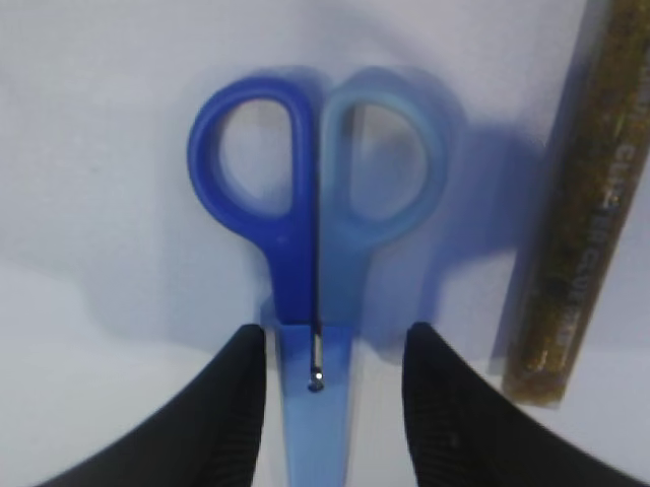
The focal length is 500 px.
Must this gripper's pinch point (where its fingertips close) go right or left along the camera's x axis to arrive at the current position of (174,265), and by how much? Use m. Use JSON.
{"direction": "left", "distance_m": 0.038}

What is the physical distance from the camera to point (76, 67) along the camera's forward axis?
9.9 centimetres

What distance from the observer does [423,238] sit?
11.4 centimetres

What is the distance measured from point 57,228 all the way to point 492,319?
0.10m

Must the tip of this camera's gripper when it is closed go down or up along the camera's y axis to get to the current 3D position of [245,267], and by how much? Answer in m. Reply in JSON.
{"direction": "up", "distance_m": 0.022}

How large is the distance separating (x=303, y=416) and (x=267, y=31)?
9.1 centimetres

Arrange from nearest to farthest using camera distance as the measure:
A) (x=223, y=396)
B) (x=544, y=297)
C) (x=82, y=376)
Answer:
(x=223, y=396), (x=544, y=297), (x=82, y=376)

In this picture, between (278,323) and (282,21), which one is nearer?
(282,21)

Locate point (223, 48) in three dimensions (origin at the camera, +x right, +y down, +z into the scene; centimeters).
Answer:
(-2.0, -3.5, 9.7)

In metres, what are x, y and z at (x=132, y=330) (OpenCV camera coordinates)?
(-0.048, 0.026, 0.124)

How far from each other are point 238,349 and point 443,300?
50 mm

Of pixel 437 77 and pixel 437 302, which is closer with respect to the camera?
pixel 437 77

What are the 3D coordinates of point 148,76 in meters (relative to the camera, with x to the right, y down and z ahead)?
(-0.035, -0.030, 0.099)

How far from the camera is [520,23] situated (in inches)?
3.77

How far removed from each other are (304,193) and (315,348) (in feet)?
0.13

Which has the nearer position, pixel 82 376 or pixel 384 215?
pixel 384 215

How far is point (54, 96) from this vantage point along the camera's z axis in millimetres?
101

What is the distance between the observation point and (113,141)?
105mm

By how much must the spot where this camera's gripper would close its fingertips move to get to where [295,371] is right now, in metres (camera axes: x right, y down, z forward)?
(-0.010, 0.003, 0.001)

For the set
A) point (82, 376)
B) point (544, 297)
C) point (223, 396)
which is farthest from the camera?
point (82, 376)

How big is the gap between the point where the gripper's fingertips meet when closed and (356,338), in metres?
0.008

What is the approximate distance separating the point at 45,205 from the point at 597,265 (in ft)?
0.39

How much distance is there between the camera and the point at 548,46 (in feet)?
0.32

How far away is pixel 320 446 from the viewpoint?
5.22 inches

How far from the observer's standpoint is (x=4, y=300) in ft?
0.40

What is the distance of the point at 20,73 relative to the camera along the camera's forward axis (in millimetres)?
99

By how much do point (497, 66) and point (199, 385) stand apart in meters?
0.08
